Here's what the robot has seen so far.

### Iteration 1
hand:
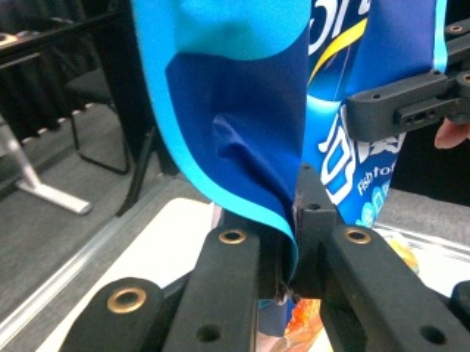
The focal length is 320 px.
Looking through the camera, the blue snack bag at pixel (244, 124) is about 0.07 metres away.
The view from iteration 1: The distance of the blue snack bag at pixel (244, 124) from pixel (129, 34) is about 1.39 metres.
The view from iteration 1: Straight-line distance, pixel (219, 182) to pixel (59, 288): 1.38 metres.

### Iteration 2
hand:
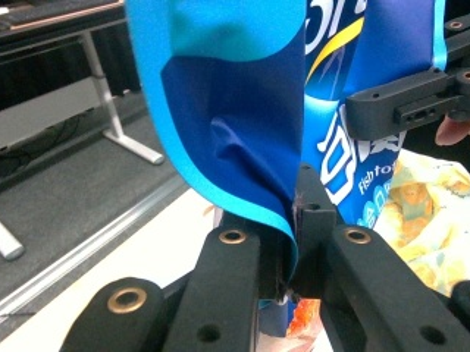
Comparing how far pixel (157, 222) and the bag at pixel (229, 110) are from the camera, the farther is pixel (157, 222).
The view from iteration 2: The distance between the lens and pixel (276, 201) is 0.08 metres.
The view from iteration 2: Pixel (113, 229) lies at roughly 1.37 metres from the camera.
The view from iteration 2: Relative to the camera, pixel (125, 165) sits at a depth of 1.72 metres.
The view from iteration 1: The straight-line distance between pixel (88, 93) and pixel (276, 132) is 1.67 metres.
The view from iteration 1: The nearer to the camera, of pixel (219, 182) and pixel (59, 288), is pixel (219, 182).
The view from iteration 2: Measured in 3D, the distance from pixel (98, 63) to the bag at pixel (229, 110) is 1.77 metres.
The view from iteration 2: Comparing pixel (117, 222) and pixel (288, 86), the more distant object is pixel (117, 222).
